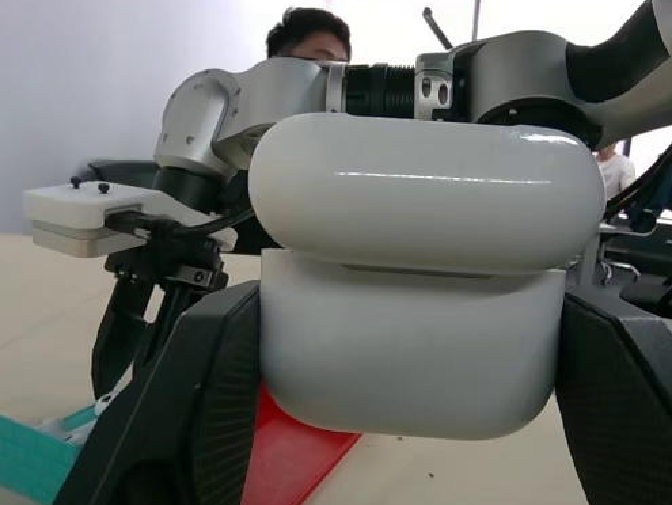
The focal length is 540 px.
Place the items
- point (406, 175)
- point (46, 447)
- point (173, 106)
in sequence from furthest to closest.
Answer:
point (173, 106) → point (46, 447) → point (406, 175)

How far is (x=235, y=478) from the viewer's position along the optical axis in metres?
0.075

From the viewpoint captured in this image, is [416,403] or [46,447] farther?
[46,447]

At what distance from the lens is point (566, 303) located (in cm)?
8.8

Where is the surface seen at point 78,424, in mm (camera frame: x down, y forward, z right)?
(90, 284, -134)

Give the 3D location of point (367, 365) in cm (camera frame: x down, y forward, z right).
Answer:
(1.8, 8.5, 0.5)

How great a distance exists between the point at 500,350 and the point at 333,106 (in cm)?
23.7

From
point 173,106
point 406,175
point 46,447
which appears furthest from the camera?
point 173,106

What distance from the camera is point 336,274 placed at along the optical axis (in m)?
0.086

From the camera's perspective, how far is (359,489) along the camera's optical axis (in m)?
0.274

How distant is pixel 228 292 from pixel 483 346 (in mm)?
44

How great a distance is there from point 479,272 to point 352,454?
249 millimetres

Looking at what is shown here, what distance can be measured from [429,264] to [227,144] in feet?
0.802

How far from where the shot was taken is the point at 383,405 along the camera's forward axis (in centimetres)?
8.6

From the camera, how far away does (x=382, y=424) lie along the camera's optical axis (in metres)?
0.088

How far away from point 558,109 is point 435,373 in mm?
222

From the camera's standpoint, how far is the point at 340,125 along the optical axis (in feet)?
0.269

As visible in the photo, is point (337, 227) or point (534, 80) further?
point (534, 80)

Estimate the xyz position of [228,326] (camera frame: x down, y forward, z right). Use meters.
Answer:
(0.011, 0.077, -0.015)

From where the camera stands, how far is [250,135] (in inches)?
11.74

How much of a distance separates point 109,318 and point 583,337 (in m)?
0.272

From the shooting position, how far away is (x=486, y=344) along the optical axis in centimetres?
8.2

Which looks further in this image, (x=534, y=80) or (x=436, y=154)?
(x=534, y=80)
